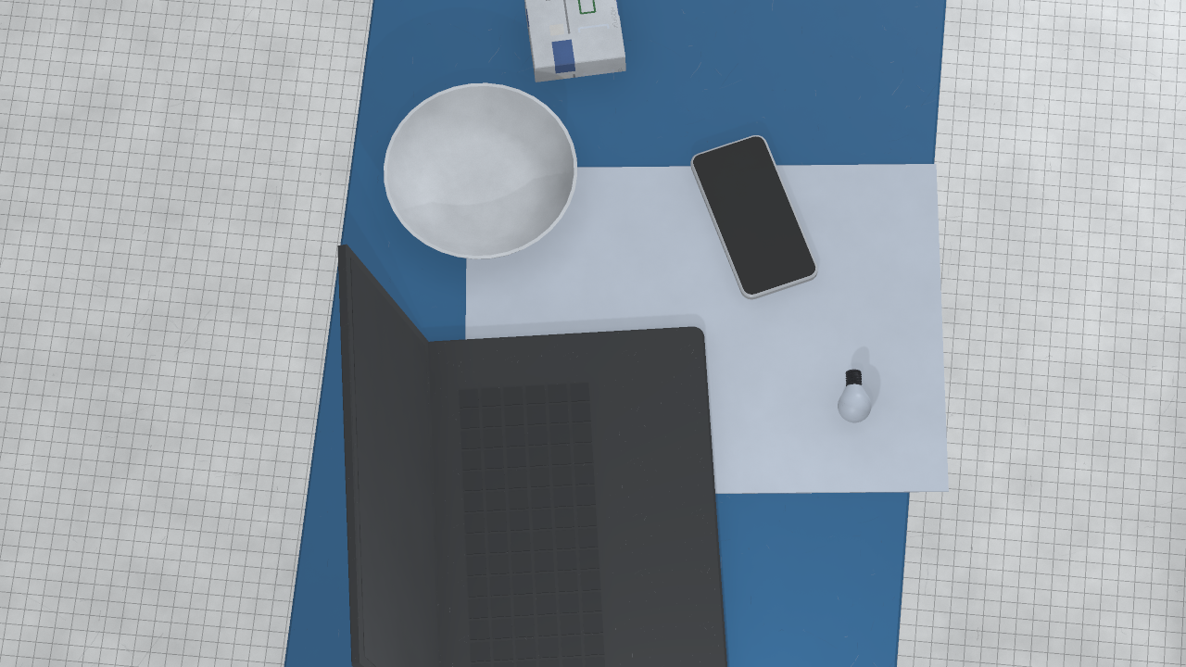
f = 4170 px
[INFO] measured depth of the bowl at 480,170: 3.66 m
[INFO] the surface at 301,501/the bulb at 854,398 farther from lens: The surface at 301,501
[INFO] depth of the phone at 753,217: 3.63 m
[INFO] the laptop at 526,495 camera range: 3.53 m
[INFO] estimated 3D distance, the bowl at 480,170 to the laptop at 526,495: 0.31 m
[INFO] the surface at 559,463 compared to the surface at 291,555, nearer: The surface at 559,463
